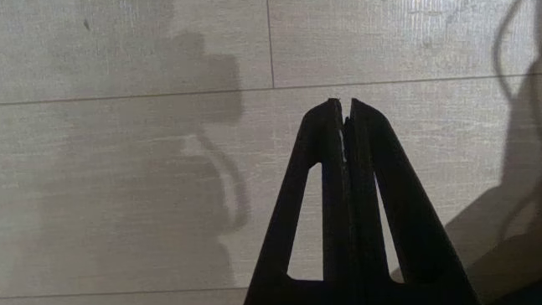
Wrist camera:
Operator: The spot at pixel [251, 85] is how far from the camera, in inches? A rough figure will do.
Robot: 19 in
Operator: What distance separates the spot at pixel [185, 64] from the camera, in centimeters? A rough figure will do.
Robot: 48 cm
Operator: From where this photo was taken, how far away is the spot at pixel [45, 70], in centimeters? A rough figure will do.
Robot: 49 cm
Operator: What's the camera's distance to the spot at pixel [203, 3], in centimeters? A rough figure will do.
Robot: 47 cm
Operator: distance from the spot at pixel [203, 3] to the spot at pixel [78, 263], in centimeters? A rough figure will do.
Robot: 28 cm
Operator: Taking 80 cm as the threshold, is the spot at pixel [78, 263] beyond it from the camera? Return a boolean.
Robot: False
